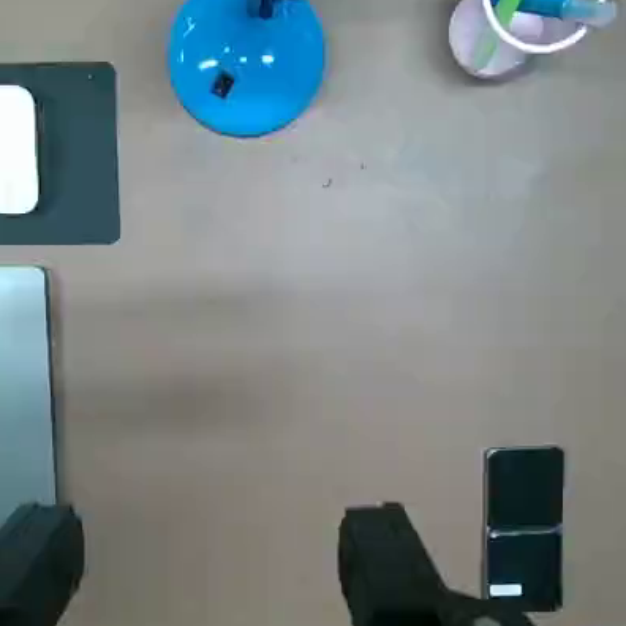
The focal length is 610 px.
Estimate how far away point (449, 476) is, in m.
0.582
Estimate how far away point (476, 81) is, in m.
0.534
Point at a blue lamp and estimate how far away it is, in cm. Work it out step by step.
Location: (248, 35)
Edge pixels: (169, 39), (323, 39)
Size in the image = 323 - 169 = 154 px
Real size ~ 13.3 cm
Distance from the camera = focal length * real size / size in the image = 610 * 13.3 / 154 = 52.7 cm
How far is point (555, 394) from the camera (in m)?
0.568
